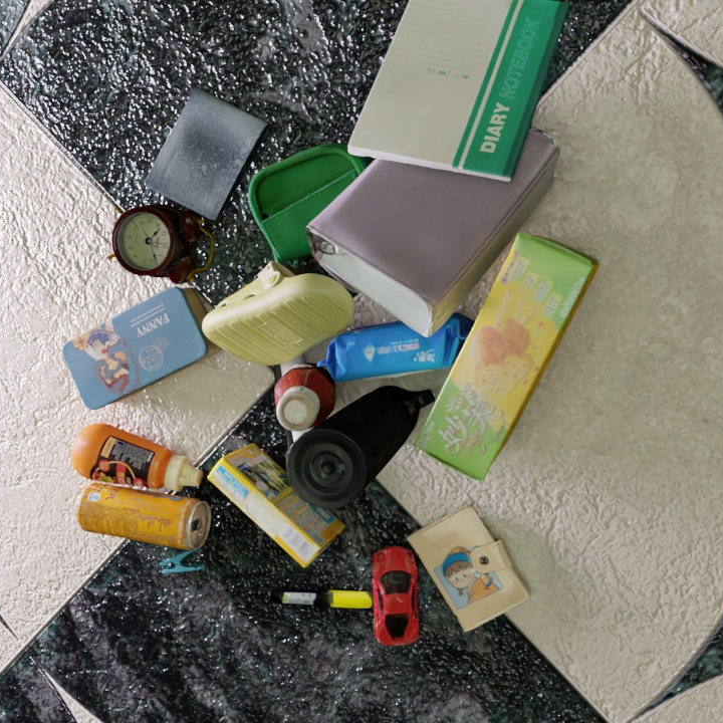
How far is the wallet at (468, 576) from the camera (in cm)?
94.8
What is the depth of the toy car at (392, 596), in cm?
96.7
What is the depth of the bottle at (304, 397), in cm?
86.8
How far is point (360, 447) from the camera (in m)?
0.815
